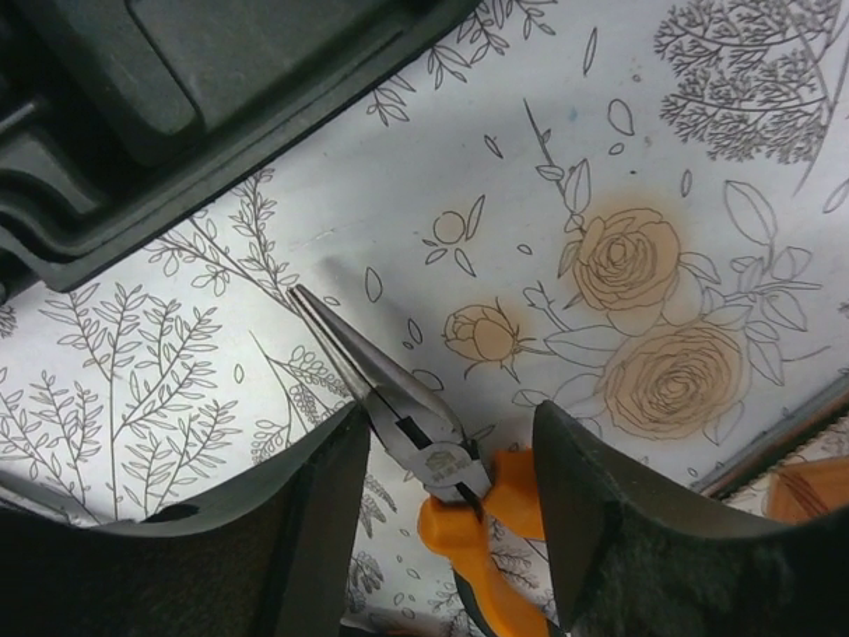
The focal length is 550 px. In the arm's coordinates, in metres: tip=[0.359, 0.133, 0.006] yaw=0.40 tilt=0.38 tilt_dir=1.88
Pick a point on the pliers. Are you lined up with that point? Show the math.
Pliers: pixel (417, 427)
Spot straight below the gripper: (449, 410)
Offset right in the image ≈ -0.008 m
Offset up in the image ≈ 0.004 m
Image right, in the arm's axes = (cos(yaw), sin(yaw)) = (cos(0.40), sin(0.40)) = (0.921, 0.389)
Image up, in the arm's axes = (-sin(yaw), cos(yaw)) = (-0.389, 0.921)
Move = offset right × image right + offset up × image up = -0.008 × (0.921, 0.389) + 0.004 × (-0.389, 0.921) = (-0.009, 0.001) m
Target = tip + move = (0.359, 0.133) + (-0.009, 0.001) = (0.350, 0.134) m
Distance to move = √((-0.009)² + 0.001²) = 0.009 m
Lined up (within 0.02 m)? 0.009 < 0.02, so yes
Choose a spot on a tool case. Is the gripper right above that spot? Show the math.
Tool case: pixel (141, 105)
Spot straight below the gripper: (449, 410)
Offset right in the image ≈ -0.058 m
Offset up in the image ≈ 0.079 m
Image right, in the arm's axes = (cos(yaw), sin(yaw)) = (cos(0.40), sin(0.40)) = (0.921, 0.389)
Image up, in the arm's axes = (-sin(yaw), cos(yaw)) = (-0.389, 0.921)
Move = offset right × image right + offset up × image up = -0.058 × (0.921, 0.389) + 0.079 × (-0.389, 0.921) = (-0.084, 0.050) m
Target = tip + move = (0.359, 0.133) + (-0.084, 0.050) = (0.275, 0.183) m
Distance to move = √((-0.084)² + 0.050²) = 0.098 m
Lined up (within 0.02 m)? 0.098 ≥ 0.02, so no
